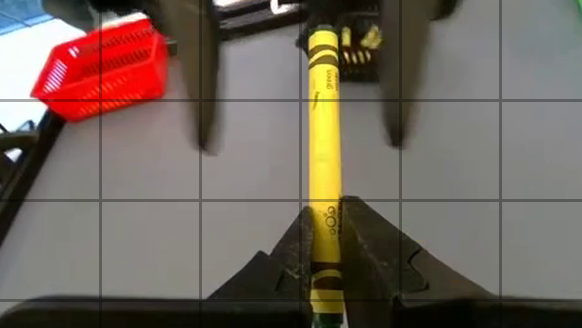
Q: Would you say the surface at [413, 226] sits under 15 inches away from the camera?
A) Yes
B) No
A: A
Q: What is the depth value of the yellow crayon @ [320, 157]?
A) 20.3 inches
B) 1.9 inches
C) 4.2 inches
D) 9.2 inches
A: C
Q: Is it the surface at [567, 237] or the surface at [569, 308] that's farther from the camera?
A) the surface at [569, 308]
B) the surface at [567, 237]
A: B
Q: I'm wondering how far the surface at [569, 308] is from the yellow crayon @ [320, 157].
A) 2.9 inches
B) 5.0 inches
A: A
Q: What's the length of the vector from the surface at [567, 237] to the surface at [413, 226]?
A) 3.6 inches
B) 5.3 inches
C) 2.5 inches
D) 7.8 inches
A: A
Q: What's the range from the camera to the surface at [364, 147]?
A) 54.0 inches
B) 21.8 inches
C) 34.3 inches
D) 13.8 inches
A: D
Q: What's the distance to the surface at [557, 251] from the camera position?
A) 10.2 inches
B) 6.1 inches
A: A
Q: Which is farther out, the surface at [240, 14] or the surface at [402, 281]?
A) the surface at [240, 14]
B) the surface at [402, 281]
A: A
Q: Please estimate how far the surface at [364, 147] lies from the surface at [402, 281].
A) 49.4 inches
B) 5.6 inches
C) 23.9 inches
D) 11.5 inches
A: D
